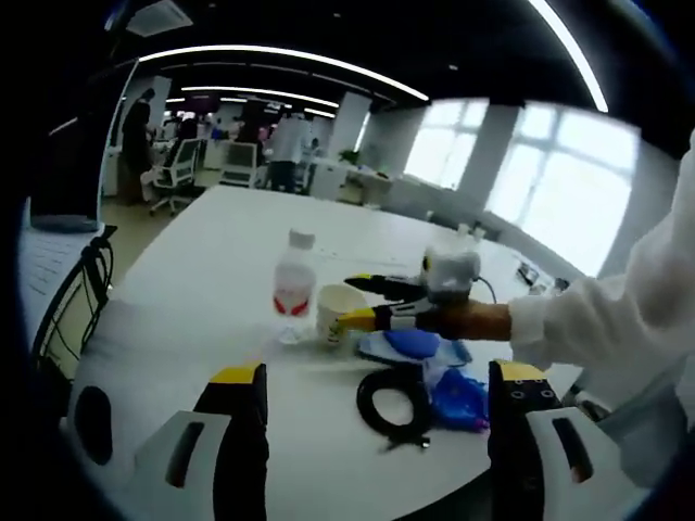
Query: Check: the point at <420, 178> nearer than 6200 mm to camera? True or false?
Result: True.
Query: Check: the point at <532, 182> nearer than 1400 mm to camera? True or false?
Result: False.
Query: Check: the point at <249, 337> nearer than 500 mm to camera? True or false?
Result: True.
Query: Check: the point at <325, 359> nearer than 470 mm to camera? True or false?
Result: True.
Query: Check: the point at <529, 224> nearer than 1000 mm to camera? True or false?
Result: False.
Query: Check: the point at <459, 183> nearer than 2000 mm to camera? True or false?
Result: False.
